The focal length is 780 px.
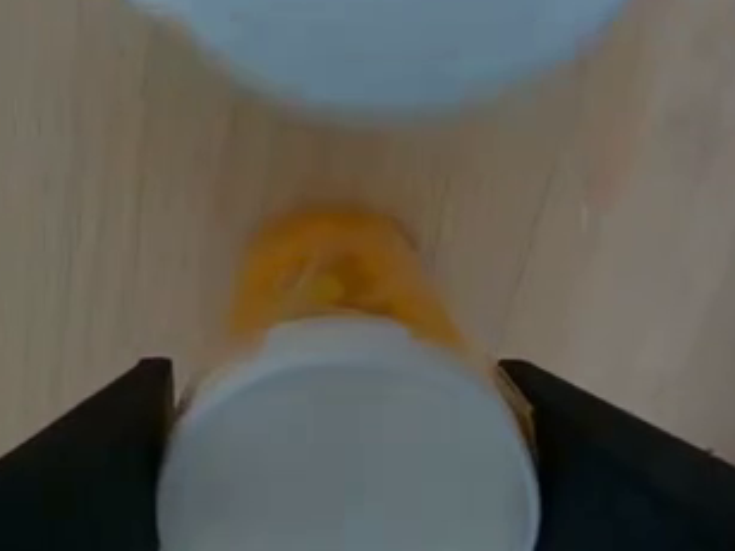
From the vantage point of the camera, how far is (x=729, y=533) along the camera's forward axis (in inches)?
2.58

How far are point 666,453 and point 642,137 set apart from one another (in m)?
0.239

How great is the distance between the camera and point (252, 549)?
3.40 inches

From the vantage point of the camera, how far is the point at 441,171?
0.478 ft

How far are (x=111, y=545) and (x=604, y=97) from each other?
0.854 feet

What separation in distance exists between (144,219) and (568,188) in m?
0.200

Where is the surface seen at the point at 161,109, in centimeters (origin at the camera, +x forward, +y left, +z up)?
(13.7, 3.8, 3.0)

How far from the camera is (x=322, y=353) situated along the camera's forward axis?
8.2 centimetres

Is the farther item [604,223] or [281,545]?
[604,223]

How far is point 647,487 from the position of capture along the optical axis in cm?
7.4

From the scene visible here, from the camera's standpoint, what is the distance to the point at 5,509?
0.202ft

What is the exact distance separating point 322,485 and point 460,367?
0.78 inches

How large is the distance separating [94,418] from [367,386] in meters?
0.030

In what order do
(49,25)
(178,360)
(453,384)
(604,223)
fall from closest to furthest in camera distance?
(453,384) < (49,25) < (178,360) < (604,223)

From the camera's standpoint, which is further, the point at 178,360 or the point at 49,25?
the point at 178,360

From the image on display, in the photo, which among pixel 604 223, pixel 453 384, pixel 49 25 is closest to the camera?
pixel 453 384

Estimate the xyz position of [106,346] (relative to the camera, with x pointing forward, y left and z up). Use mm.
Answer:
(157, 55, -15)

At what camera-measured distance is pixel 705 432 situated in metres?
0.357

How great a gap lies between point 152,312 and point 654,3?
8.43 inches

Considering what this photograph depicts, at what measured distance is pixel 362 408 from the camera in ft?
0.273

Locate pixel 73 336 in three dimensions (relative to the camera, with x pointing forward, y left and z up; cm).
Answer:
(15.6, 6.2, -1.3)

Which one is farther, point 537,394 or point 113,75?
point 113,75

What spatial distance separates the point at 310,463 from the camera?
0.084m
